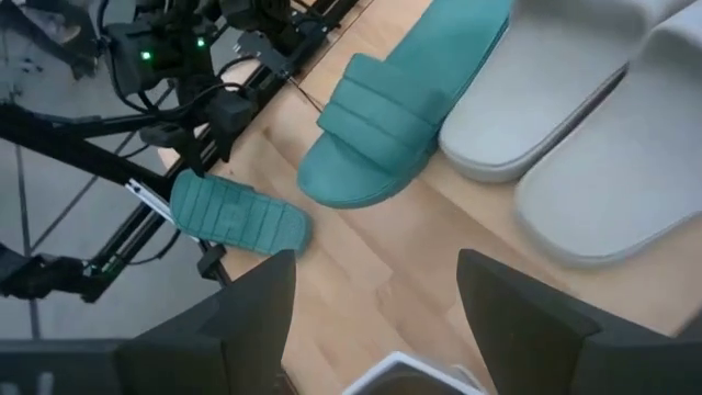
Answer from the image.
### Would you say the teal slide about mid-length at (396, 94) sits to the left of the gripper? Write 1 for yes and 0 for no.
0

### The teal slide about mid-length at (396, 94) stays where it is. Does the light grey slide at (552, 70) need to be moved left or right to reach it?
left

